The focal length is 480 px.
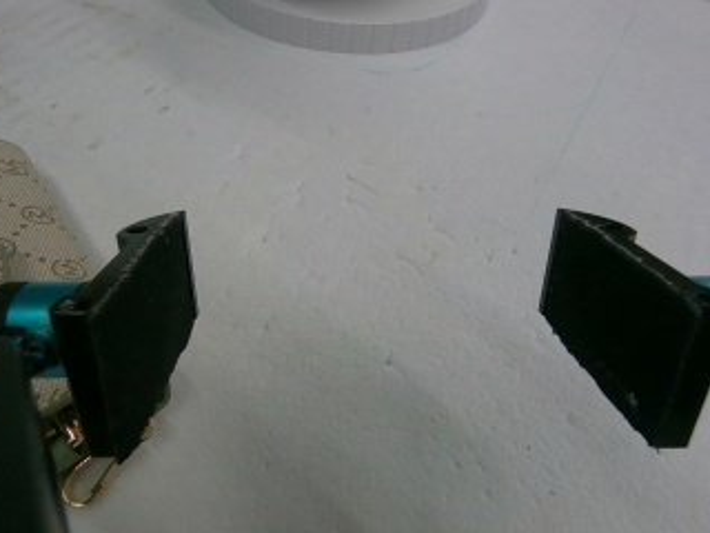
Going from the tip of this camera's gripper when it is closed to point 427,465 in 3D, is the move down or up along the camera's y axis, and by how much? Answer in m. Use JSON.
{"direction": "down", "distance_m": 0.045}

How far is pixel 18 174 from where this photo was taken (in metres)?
0.139

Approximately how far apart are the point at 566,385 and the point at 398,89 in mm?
143

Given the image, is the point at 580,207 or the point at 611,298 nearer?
the point at 611,298

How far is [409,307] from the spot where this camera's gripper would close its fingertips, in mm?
43

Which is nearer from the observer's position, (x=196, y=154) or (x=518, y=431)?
(x=518, y=431)

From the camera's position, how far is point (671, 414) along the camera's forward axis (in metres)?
0.076

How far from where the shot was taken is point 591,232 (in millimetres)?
93

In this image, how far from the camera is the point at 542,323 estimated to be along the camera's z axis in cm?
15.5

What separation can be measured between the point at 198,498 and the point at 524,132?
7.32 inches

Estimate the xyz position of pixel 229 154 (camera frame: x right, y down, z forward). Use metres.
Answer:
(-0.048, -0.043, 0.183)

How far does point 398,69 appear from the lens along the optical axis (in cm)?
22.8

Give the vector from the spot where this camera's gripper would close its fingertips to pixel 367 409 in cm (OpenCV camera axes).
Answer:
(0.0, 3.3, 1.9)

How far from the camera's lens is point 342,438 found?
12.6 centimetres

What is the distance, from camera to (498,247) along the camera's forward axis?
0.171 metres

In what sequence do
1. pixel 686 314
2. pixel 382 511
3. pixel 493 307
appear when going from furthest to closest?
1. pixel 493 307
2. pixel 382 511
3. pixel 686 314

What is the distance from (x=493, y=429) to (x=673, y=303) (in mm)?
71

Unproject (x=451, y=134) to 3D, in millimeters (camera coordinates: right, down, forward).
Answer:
(40, -55, 204)

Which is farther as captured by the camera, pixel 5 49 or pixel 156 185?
pixel 5 49

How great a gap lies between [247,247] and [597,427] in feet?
0.383

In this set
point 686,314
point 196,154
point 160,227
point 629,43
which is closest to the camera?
point 686,314

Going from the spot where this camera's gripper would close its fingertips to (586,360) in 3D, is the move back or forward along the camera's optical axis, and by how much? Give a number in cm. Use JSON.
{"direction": "back", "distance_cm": 1.8}

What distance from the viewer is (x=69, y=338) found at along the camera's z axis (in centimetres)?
6.7

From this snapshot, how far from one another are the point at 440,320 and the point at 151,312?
0.091 m

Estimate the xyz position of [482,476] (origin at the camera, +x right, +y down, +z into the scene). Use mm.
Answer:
(33, 54, 125)

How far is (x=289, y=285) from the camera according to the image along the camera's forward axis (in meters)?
0.152

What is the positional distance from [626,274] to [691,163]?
167 millimetres
